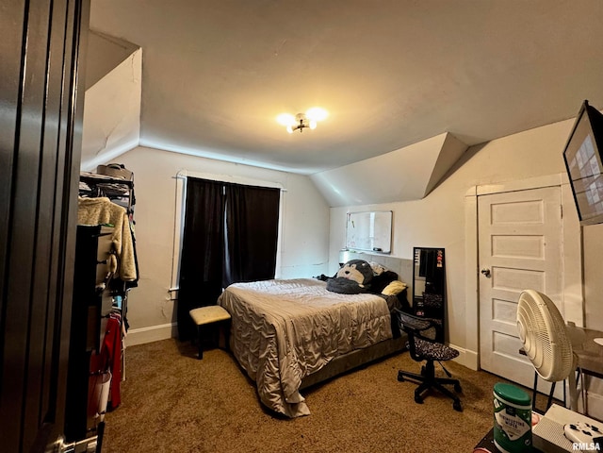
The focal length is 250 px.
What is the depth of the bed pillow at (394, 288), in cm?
335.5
